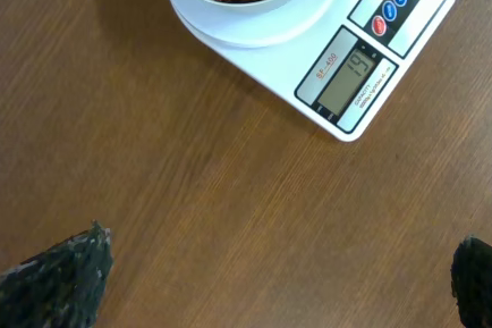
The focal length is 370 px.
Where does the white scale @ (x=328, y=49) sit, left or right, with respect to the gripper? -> right
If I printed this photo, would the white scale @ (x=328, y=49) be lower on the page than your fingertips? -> No.
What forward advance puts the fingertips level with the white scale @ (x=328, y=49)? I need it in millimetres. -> 214 millimetres along the approach axis.
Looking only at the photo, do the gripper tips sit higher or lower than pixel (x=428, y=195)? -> The gripper tips are lower in the photo.
